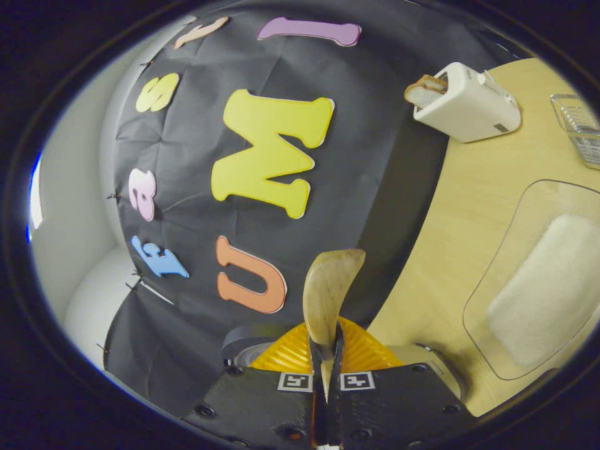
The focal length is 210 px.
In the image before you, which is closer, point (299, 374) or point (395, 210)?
point (299, 374)

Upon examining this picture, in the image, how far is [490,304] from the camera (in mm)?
205

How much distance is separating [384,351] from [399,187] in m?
0.52

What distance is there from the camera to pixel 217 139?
1.666ft

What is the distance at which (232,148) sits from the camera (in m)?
0.52

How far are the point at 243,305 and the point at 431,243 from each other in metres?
0.71

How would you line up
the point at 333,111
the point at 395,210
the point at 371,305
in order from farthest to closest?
the point at 371,305, the point at 395,210, the point at 333,111

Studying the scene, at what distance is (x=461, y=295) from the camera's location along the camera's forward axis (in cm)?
29.0

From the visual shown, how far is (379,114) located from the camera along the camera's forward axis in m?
0.42

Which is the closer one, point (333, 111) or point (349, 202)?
point (333, 111)

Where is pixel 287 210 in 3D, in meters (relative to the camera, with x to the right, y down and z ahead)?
(-0.035, -0.047, 0.569)

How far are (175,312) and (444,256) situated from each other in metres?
1.11

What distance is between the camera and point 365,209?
0.53 metres

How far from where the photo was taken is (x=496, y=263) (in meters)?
0.23

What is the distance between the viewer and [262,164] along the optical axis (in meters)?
0.52

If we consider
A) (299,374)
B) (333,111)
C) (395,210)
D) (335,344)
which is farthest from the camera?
(395,210)

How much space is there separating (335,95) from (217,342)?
1119 millimetres

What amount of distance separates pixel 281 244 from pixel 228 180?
26.5 centimetres

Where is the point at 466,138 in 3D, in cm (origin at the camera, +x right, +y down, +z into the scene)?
(39.4, -26.0, 33.6)

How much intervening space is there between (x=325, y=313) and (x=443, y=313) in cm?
39.5

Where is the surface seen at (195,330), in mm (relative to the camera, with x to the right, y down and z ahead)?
(-515, 542, 750)

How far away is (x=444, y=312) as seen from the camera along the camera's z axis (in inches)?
12.46

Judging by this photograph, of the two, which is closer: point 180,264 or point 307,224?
point 307,224
